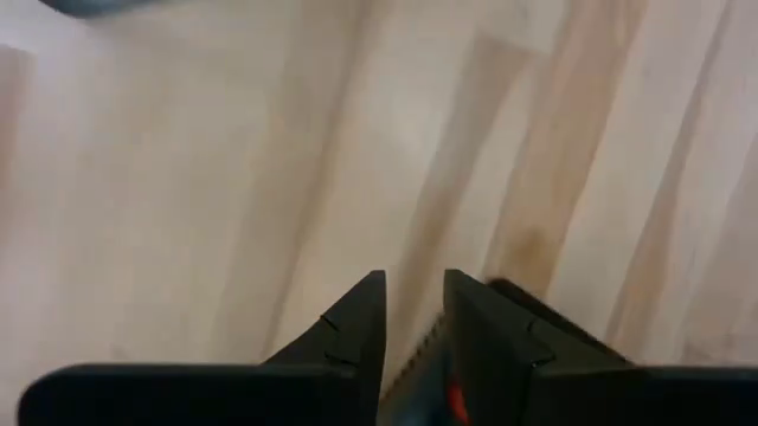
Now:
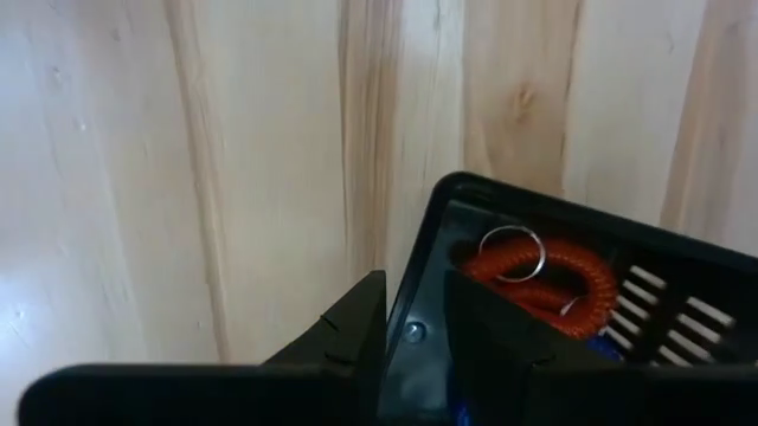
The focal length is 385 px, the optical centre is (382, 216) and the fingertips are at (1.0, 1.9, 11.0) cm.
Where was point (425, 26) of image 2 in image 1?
[484, 187]
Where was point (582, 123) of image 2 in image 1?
[567, 261]
